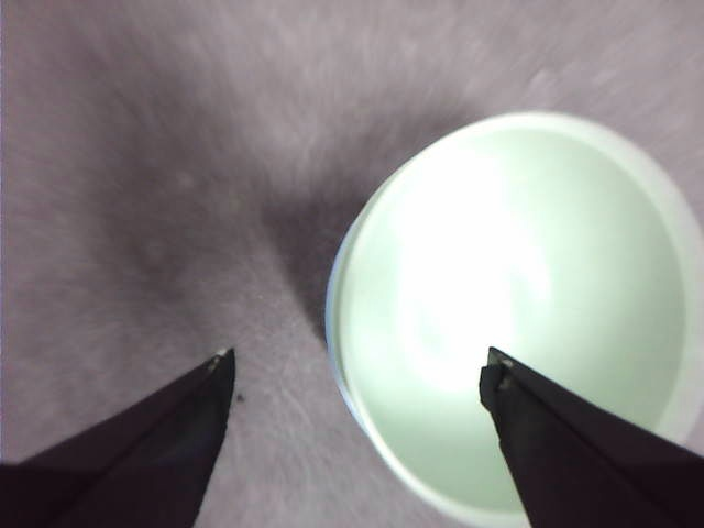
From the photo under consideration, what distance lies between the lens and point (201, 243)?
0.239m

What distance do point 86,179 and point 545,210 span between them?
21.2 centimetres

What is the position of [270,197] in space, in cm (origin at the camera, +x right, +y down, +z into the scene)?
(-4.5, -3.3, 24.8)

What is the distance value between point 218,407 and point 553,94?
25.5cm

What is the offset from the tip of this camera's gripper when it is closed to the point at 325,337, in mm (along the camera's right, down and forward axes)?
(-17, 9, 110)

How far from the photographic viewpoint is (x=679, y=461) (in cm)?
7.2

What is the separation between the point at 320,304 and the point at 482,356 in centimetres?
8.4

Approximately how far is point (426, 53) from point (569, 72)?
0.279 feet

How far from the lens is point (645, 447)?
0.270ft

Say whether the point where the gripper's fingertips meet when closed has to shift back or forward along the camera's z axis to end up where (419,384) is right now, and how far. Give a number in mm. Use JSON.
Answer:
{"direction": "forward", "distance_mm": 98}

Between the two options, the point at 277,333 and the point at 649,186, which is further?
the point at 277,333

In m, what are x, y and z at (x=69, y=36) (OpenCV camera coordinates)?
(-0.140, -0.110, 0.242)

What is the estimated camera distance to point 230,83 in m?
0.253

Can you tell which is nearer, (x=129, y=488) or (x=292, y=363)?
(x=129, y=488)

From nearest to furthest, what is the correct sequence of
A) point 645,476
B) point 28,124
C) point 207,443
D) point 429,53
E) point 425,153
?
point 645,476 < point 207,443 < point 425,153 < point 28,124 < point 429,53

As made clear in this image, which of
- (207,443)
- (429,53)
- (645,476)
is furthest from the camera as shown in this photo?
(429,53)

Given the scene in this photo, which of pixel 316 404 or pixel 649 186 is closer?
pixel 649 186

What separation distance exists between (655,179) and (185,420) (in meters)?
0.193

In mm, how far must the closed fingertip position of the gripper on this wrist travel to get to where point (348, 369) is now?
48

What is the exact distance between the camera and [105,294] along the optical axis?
229 mm

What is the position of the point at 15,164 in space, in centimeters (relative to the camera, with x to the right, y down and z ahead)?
(-15.8, -4.6, 23.1)

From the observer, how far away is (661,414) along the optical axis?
19.3cm

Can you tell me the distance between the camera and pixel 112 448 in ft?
0.273

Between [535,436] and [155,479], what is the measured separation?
74 millimetres

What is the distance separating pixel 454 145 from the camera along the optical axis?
0.611 ft

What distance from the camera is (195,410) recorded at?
4.14 inches

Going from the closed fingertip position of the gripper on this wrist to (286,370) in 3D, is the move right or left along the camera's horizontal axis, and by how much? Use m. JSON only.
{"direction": "left", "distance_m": 0.035}
